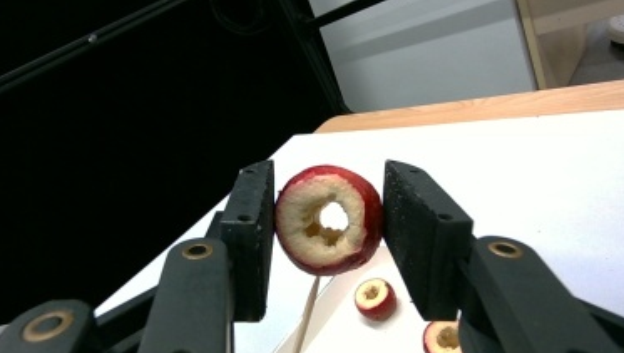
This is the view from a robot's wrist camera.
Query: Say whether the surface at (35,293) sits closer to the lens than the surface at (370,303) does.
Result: nope
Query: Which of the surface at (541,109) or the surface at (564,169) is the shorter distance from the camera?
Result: The surface at (564,169) is nearer.
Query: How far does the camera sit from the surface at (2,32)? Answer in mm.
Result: 959 millimeters from the camera.
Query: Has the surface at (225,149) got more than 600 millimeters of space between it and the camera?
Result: yep
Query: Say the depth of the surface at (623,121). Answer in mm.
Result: It's about 315 millimeters away.
